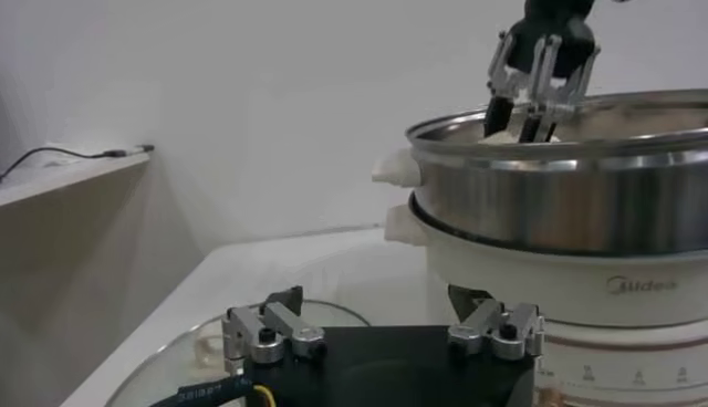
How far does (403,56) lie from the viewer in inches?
25.16

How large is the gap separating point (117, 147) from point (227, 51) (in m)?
0.306

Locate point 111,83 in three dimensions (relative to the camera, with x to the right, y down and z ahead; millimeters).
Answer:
(-467, -242, 694)

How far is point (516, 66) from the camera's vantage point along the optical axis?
1.093ft

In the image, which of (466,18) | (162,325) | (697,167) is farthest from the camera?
(466,18)

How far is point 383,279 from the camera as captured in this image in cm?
54.2

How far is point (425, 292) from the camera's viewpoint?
0.489 metres

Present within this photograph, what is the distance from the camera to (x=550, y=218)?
9.42 inches

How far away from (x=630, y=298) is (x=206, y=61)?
0.707m

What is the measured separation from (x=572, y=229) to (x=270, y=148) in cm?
58.1

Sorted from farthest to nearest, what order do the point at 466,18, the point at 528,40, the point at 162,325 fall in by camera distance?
the point at 466,18 > the point at 162,325 > the point at 528,40

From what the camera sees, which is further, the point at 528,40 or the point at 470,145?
the point at 528,40

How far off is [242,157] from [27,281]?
0.628m

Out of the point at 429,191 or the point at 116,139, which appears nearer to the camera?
the point at 429,191

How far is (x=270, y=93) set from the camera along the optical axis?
678 mm

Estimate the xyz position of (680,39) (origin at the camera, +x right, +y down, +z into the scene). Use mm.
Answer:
(542, -282, 602)

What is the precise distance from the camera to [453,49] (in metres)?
0.629

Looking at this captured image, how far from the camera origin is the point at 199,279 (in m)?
0.630

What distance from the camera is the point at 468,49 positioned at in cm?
62.7

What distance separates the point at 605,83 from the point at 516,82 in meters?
0.417

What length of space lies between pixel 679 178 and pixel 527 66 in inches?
6.35

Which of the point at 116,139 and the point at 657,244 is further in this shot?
the point at 116,139

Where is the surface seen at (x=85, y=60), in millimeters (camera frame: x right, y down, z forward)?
(-508, -282, 684)
